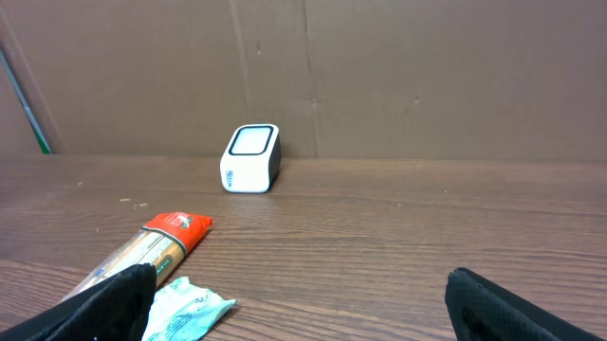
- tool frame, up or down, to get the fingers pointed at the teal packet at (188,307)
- Down
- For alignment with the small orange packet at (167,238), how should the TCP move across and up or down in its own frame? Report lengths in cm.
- Left: 17.1 cm, down: 17.0 cm
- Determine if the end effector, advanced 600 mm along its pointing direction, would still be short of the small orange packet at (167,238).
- Nope
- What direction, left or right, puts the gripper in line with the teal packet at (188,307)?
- Left
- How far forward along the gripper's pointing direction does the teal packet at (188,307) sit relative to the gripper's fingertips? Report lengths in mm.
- Approx. 138 mm
